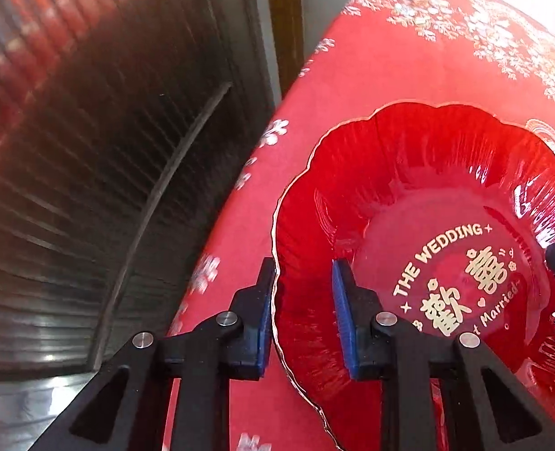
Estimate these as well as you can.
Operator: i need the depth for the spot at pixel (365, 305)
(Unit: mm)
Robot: 88 mm
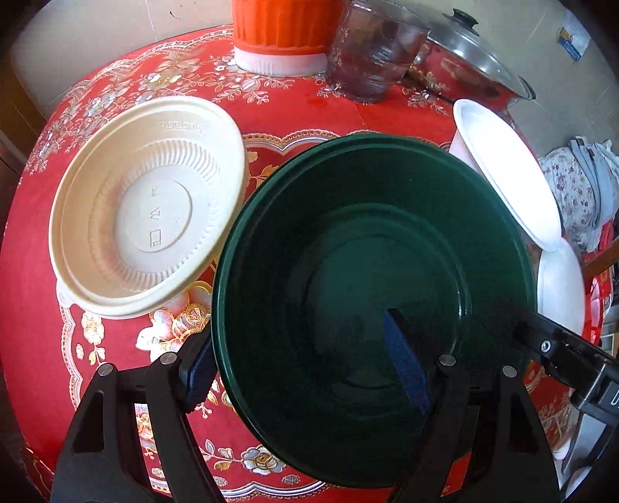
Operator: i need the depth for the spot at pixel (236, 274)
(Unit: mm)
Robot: 84 mm
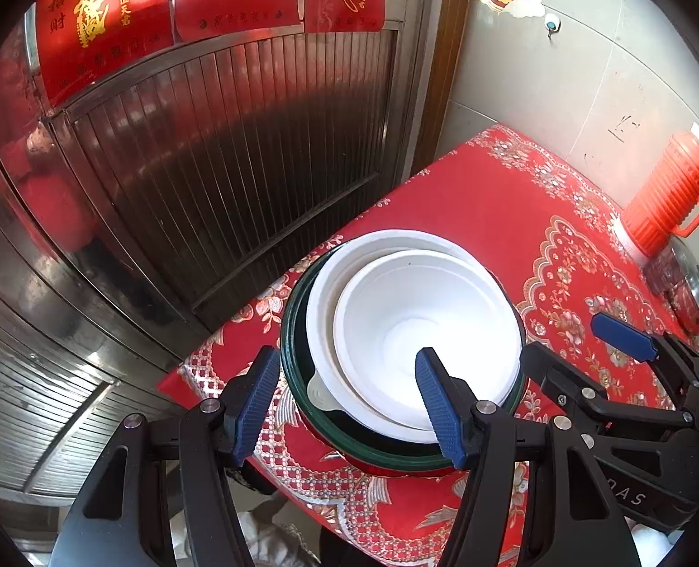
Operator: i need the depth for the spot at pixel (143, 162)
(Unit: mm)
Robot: 257 mm
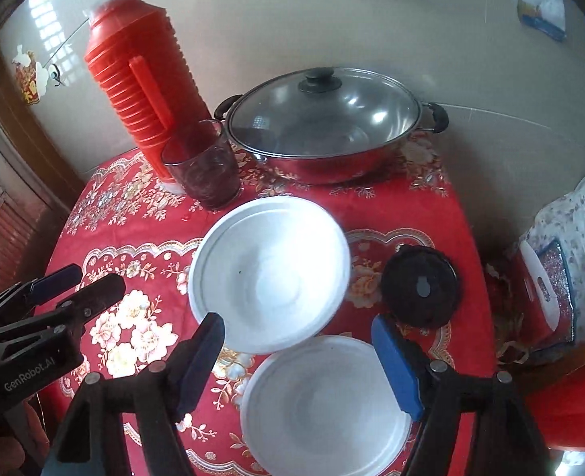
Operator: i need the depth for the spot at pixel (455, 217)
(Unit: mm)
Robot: 255 mm
